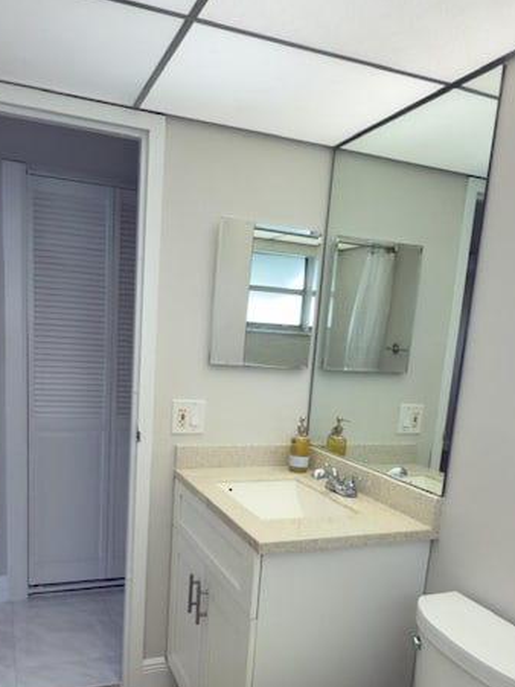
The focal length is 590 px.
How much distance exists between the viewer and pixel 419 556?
159cm

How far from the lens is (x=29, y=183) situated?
2.73 m

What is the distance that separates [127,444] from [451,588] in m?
1.88

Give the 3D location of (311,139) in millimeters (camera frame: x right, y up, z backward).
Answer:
(177, 673, -2191)

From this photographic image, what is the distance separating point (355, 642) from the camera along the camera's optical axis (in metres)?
1.51

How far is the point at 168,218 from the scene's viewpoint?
205 centimetres

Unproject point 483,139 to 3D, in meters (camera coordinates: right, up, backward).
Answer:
(0.57, 0.50, -1.65)

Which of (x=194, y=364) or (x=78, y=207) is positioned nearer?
(x=194, y=364)

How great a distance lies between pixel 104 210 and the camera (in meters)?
2.89

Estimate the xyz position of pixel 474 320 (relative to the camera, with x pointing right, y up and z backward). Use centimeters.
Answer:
(55, 4, -158)

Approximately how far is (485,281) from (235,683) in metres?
1.23

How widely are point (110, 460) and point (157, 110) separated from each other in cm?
167

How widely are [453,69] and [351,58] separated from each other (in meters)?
0.27

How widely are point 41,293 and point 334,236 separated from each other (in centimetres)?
138

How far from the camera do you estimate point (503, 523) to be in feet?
4.59

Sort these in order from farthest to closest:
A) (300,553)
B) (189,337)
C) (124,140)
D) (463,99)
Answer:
1. (124,140)
2. (189,337)
3. (463,99)
4. (300,553)

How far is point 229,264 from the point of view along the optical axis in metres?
2.11

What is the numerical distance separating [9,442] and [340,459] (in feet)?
5.21

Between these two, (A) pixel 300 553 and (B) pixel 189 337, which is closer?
(A) pixel 300 553

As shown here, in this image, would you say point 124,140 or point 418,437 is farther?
point 124,140

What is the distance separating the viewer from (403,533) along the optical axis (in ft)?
5.05

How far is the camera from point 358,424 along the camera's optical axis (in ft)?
6.74

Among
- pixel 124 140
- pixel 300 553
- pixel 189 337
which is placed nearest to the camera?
pixel 300 553
